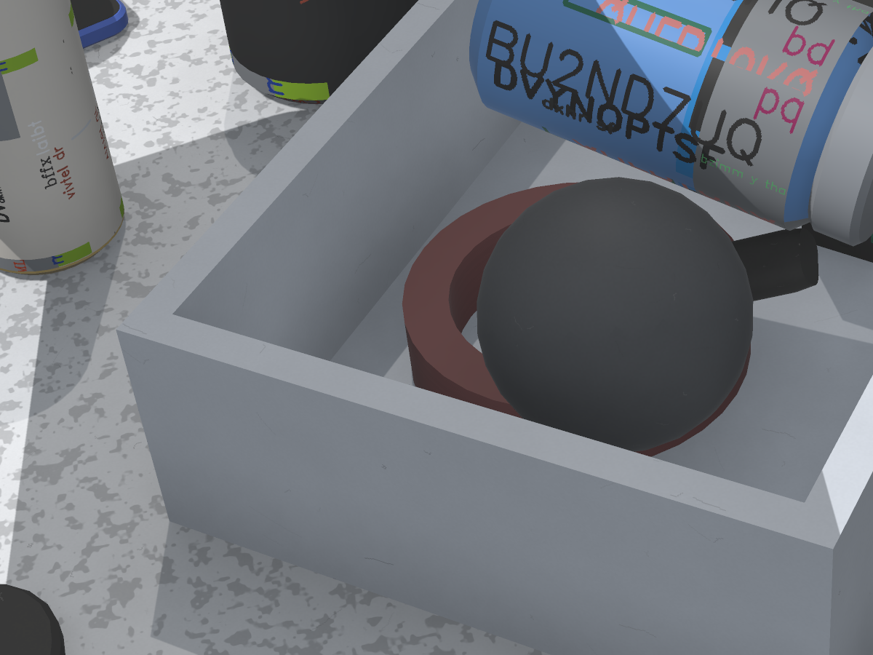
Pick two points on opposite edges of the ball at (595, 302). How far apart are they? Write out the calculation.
Real span ≈ 7.2 cm
Endpoints: (483, 269), (748, 348)
Apparent span = √((748 - 483)² + (348 - 269)²) = 277 px
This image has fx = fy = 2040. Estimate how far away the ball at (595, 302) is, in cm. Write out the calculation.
Distance = focal length × real span / apparent span = 2040 × 7.2 / 277 = 53.0 cm
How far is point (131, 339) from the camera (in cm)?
54.3
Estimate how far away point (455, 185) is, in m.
0.68
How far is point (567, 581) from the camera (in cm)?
51.7
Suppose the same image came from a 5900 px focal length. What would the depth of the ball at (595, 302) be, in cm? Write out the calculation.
Distance = focal length × real span / apparent span = 5900 × 7.2 / 277 = 153.4 cm
